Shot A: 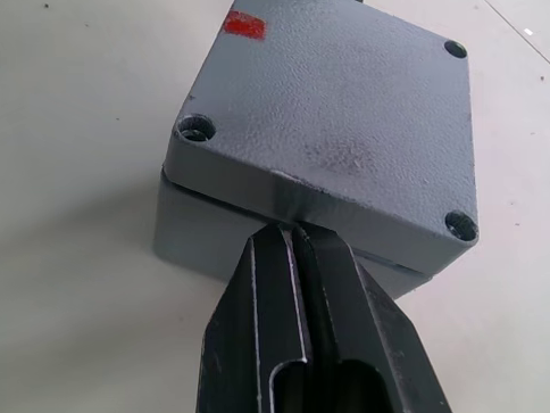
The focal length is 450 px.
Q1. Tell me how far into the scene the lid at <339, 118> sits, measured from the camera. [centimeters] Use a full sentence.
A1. The camera is separated from the lid at <339, 118> by 10.4 cm.

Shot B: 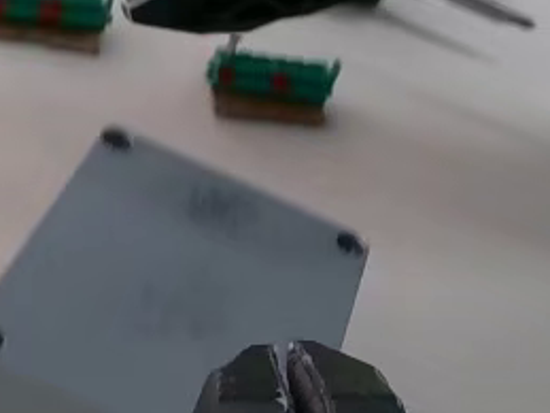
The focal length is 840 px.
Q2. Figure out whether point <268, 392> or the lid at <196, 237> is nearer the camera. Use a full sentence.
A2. Looking at the lid at <196, 237> and point <268, 392>, what sits nearer the lens is point <268, 392>.

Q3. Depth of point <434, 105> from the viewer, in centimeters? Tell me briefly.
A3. Point <434, 105> has a depth from the camera of 34.3 cm.

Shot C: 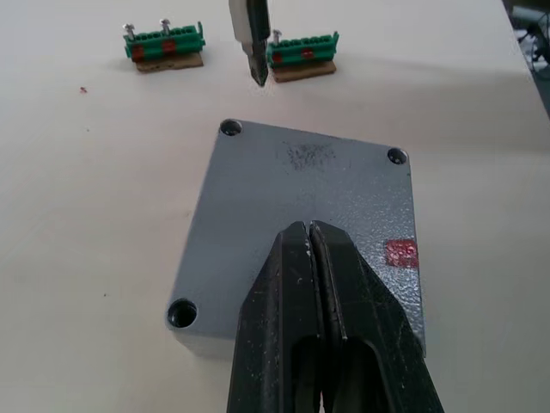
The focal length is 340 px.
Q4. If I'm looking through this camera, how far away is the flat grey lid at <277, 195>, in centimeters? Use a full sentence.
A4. The picture puts the flat grey lid at <277, 195> at a depth of 10.9 cm.

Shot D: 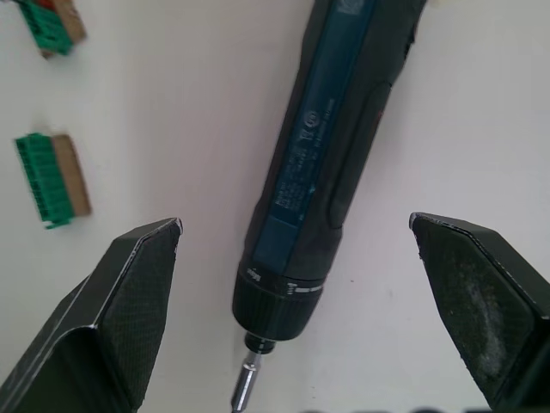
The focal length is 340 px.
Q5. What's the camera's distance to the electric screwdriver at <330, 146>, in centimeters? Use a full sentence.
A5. From where the picture was taken, the electric screwdriver at <330, 146> is about 11.9 cm away.

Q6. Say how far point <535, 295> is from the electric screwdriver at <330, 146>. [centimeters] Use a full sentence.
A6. Measured point to point, point <535, 295> and the electric screwdriver at <330, 146> are 7.5 cm apart.

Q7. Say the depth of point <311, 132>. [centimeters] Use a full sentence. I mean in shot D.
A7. As far as I can tell, point <311, 132> is 12.0 cm from the camera.

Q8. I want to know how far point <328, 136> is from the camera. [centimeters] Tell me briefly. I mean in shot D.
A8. Measured from the camera, point <328, 136> is 11.9 cm away.

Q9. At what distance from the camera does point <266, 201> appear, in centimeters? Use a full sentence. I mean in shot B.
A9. The distance from the camera to point <266, 201> comes out to 19.5 cm.

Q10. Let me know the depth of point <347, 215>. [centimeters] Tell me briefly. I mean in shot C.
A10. The depth at point <347, 215> is 10.7 cm.

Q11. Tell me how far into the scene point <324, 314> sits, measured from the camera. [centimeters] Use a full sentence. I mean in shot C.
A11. The estimated depth of point <324, 314> from the camera is 6.4 cm.

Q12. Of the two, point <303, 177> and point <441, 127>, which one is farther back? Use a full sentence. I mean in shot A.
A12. Comparing point <303, 177> with point <441, 127>, the object at greater depth is point <441, 127>.

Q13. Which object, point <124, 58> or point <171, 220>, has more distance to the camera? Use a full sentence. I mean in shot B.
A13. As for point <124, 58> and point <171, 220>, the farther away is point <124, 58>.

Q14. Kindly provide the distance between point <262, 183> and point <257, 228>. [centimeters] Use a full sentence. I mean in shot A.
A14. A straight line from point <262, 183> to point <257, 228> would be 1.6 cm long.

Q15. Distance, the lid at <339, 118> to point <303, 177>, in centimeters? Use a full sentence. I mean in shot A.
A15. The Euclidean distance from the lid at <339, 118> to point <303, 177> measures 2.2 cm.

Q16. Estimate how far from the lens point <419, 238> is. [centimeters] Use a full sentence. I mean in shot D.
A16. The estimated depth of point <419, 238> from the camera is 10.0 cm.

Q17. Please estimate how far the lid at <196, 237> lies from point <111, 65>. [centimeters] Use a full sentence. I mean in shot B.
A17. The distance separating the lid at <196, 237> and point <111, 65> is roughly 13.6 cm.

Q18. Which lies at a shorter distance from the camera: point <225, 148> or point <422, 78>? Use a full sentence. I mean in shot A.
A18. Between point <422, 78> and point <225, 148>, the nearer to the camera turns out to be point <225, 148>.

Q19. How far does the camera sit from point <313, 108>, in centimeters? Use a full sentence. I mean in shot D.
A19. Seen from the camera, point <313, 108> lies at a depth of 11.9 cm.

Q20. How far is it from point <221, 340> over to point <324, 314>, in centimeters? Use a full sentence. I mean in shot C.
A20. A straight line from point <221, 340> to point <324, 314> would be 3.5 cm long.

